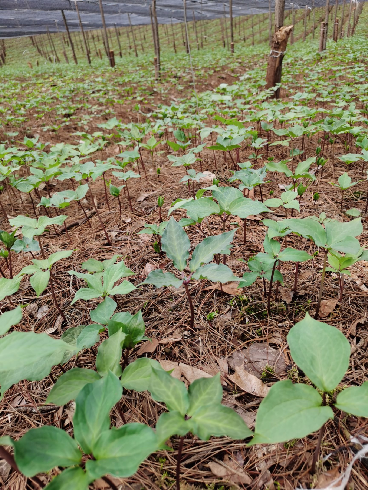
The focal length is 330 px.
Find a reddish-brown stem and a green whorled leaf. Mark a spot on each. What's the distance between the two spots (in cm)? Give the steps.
Reddish-brown stem: pixel (98, 214), depth ≈ 73.8 cm
Green whorled leaf: pixel (95, 410), depth ≈ 29.6 cm
Gap across the image ≈ 24.0 cm
Depth gap = 73.8 − 29.6 = 44.2 cm
Straight-line distance = √(gap across the image² + depth gap²) = √(24.0² + 44.2²) = 50.3 cm
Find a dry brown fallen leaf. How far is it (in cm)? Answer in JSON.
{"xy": [229, 471], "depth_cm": 34.3}
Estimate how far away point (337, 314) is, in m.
0.48
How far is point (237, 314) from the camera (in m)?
0.50
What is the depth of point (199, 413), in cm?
29.8
